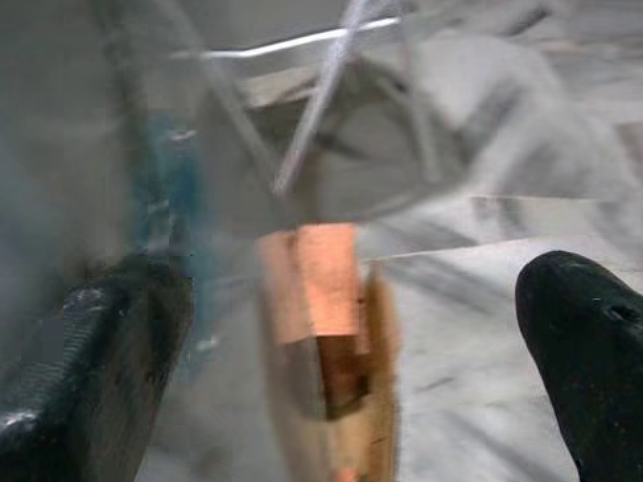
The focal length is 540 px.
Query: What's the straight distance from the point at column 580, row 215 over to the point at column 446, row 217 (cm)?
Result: I get 25.5 centimeters.
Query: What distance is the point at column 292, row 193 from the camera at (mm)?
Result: Somewhere near 1167 millimeters.
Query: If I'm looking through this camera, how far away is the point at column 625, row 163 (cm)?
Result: The camera is 113.5 centimeters from the point at column 625, row 163.
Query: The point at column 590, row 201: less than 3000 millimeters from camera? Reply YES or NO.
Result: YES.
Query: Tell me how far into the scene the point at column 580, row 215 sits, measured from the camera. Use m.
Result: Its depth is about 1.047 meters.
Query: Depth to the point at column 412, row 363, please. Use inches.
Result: 34.7 inches, roughly.
